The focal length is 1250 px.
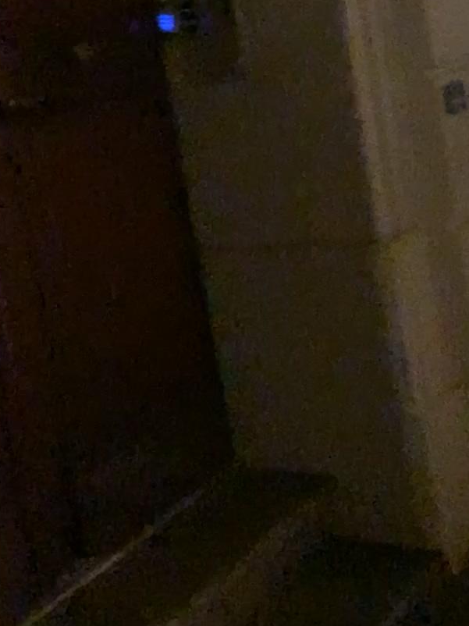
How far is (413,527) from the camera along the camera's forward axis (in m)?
3.01

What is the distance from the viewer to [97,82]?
279 centimetres

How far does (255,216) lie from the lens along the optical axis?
119 inches

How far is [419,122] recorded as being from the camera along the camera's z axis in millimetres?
2902

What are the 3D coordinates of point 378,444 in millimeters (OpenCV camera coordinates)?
(338, 304, 2994)

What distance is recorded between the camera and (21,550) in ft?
8.48

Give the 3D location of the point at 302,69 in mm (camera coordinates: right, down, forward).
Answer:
(158, -558, 2838)

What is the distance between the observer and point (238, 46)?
9.59 ft

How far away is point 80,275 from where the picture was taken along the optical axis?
2.74 metres

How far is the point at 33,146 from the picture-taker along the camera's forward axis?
8.59ft

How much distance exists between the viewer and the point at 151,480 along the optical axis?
294 cm
